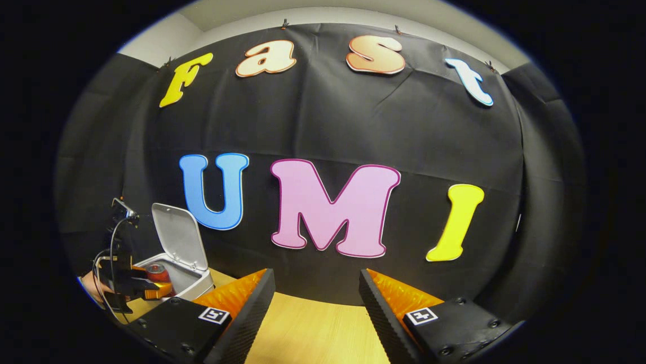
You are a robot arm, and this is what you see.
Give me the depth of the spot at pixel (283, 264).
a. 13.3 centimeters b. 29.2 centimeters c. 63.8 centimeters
c. 63.8 centimeters
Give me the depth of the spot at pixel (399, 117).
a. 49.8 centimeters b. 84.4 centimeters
a. 49.8 centimeters
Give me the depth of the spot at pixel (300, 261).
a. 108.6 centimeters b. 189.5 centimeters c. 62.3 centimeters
c. 62.3 centimeters
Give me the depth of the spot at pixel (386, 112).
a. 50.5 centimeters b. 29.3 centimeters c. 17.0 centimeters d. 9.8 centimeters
a. 50.5 centimeters
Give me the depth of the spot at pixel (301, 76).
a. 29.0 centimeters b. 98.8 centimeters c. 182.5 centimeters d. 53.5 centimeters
d. 53.5 centimeters
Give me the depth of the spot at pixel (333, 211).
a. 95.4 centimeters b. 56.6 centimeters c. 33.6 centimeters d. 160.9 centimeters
b. 56.6 centimeters
